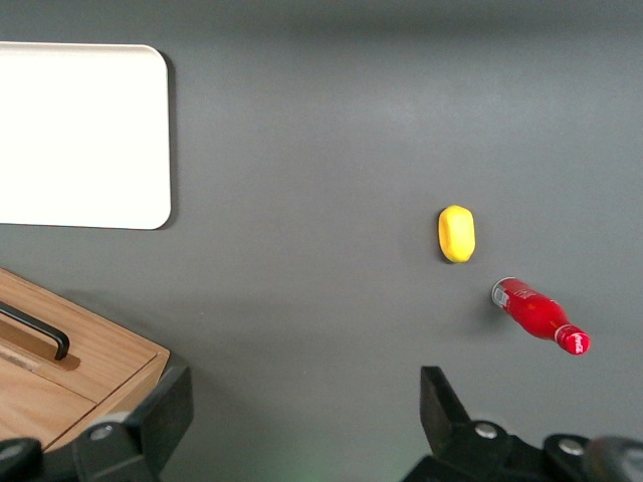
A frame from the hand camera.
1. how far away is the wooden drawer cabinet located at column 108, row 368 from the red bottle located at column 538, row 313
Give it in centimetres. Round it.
55
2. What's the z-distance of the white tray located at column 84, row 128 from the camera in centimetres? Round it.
57
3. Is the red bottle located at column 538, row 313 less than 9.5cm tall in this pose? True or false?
False.
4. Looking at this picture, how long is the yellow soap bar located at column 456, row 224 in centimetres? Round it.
8
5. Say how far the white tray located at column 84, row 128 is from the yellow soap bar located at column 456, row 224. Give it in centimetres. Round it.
55
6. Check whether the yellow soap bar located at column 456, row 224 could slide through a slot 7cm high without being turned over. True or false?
True.
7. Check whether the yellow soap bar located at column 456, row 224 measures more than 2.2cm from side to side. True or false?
True.
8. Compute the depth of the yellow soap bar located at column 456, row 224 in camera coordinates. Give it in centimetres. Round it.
53
